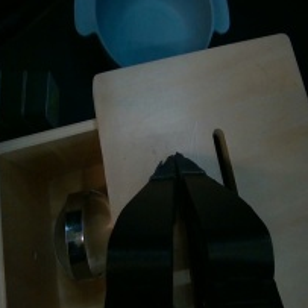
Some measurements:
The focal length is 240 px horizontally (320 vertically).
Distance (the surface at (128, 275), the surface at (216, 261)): 0.03 metres
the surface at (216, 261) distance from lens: 0.07 metres
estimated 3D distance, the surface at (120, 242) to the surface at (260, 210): 0.10 metres
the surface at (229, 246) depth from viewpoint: 0.07 metres
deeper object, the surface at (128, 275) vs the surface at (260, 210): the surface at (260, 210)
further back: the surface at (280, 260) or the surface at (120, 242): the surface at (280, 260)
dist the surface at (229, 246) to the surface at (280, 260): 0.09 metres
